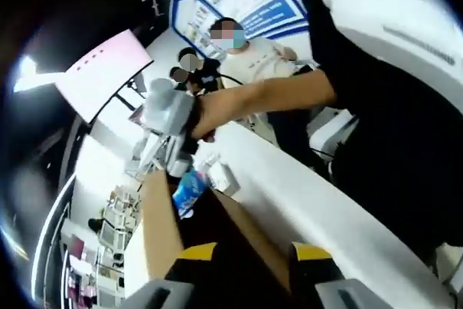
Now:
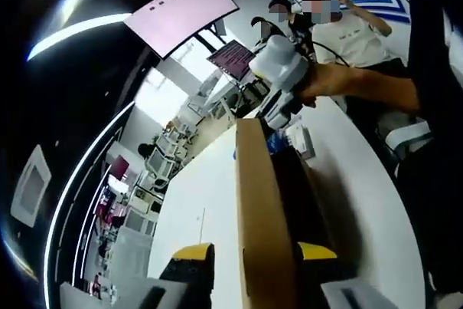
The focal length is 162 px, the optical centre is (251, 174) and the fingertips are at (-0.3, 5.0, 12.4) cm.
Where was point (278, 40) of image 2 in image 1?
[156, 85]
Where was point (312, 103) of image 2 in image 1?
[210, 138]
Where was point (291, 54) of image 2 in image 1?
[172, 95]
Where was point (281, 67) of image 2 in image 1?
[163, 112]
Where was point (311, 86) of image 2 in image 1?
[201, 120]
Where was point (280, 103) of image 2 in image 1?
[175, 149]
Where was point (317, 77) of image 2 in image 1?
[205, 109]
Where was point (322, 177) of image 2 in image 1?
[252, 206]
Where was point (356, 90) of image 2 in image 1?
[256, 106]
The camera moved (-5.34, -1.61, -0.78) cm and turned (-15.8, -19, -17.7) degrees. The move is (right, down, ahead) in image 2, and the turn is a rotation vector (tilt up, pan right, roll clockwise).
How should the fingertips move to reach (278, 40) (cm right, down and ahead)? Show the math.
In image 1: (156, 85)
Lens distortion: too large to triangulate
Depth ≈ 17.2 cm
Right of the camera ≈ 3.8 cm
Down from the camera ≈ -19.4 cm
From the fingertips = (right, down, depth) - fingertips = (3.8, -19.4, 17.2) - (-0.3, 5.0, 12.4) = (4.1, -24.4, 4.8) cm
Is that point where the fingertips would close? no
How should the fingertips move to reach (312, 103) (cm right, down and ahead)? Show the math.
In image 1: (210, 138)
Lens distortion: too large to triangulate
Depth ≈ 25.6 cm
Right of the camera ≈ 10.9 cm
Down from the camera ≈ -12.7 cm
From the fingertips = (right, down, depth) - fingertips = (10.9, -12.7, 25.6) - (-0.3, 5.0, 12.4) = (11.2, -17.7, 13.2) cm
Is that point where the fingertips would close? no
